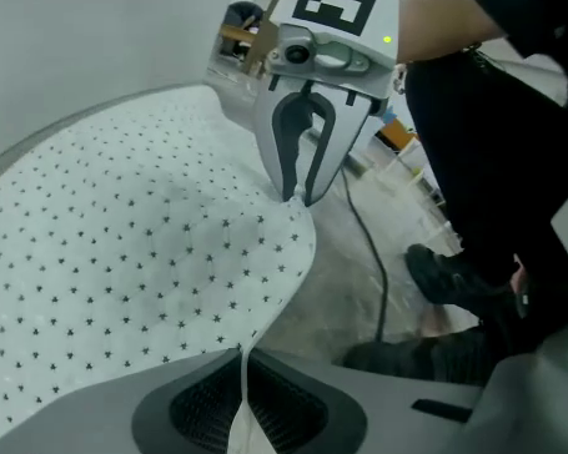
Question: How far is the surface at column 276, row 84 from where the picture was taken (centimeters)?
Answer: About 15.4 centimeters

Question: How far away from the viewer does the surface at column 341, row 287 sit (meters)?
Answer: About 0.233 meters

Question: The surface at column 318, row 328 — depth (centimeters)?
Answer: About 18.2 centimeters

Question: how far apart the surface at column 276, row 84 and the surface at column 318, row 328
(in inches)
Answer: About 9.3 inches

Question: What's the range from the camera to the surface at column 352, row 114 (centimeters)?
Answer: About 15.1 centimeters

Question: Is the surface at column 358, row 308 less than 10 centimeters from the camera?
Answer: No

